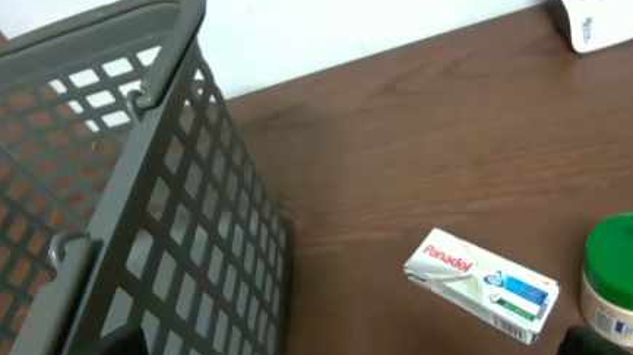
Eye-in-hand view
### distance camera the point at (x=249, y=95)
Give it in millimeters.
768 millimeters

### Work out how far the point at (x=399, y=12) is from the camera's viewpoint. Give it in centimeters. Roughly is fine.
67 centimeters

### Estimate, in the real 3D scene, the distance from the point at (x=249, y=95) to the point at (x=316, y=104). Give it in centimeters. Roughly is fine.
14 centimeters

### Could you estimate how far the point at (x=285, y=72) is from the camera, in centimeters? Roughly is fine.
75 centimeters

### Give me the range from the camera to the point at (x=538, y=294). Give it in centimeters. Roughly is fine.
35 centimeters

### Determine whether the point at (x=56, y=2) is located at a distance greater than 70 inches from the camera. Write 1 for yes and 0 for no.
0

